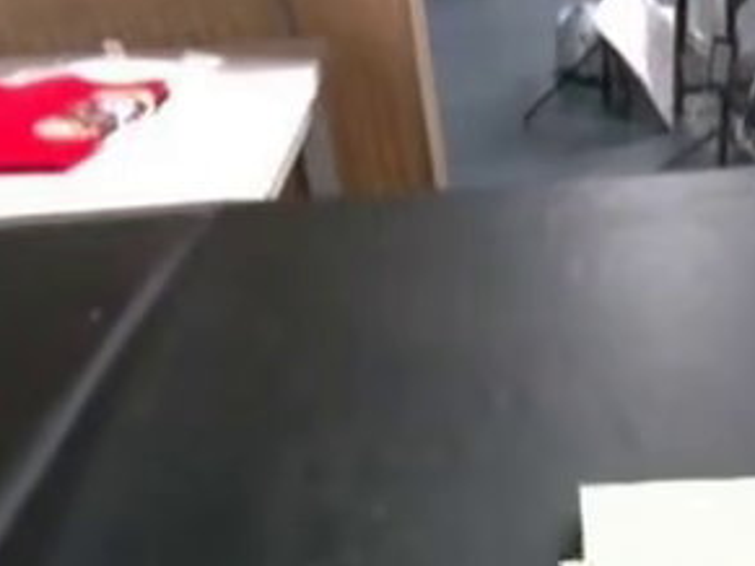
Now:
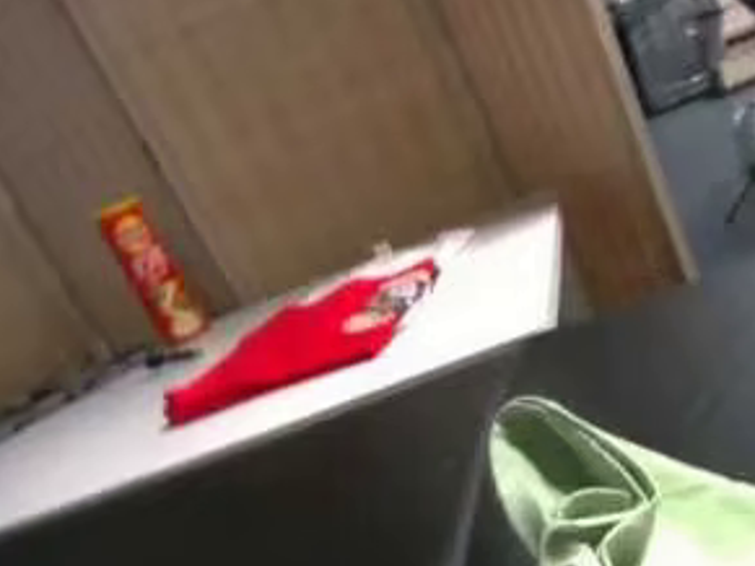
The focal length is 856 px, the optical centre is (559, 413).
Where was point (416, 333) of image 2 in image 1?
[116, 161]
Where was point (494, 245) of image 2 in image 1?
[239, 84]
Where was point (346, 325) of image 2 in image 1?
[40, 127]
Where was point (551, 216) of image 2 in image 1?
[309, 72]
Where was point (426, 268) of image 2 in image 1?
[153, 89]
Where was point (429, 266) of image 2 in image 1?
[157, 87]
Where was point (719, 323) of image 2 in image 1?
[406, 244]
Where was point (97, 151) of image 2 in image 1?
out of view
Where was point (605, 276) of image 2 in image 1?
[359, 148]
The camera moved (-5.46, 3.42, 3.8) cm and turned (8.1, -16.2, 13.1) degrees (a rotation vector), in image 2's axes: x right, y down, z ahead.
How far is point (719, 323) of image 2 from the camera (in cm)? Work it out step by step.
In image 1: (406, 244)
Lens distortion: small
Corrected for the turn = (406, 244) rotated by (-8.1, 16.2, -13.1) degrees = (629, 379)
Disparity in x = 629 - 719 = -90 px
Pixels from centre = 629 - 559 = 70 px
Depth = (focal length × move right - pixels from centre × move ahead) / disparity = (856 × (-5.46) - 70 × 3.8) / (-90) = (-4673.76 - 266) / (-90) = -4939.76 / (-90) = 54.9 cm
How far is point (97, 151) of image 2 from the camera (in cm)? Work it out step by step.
In image 1: out of view, so can't triangulate
Estimated depth ≈ 137.5 cm
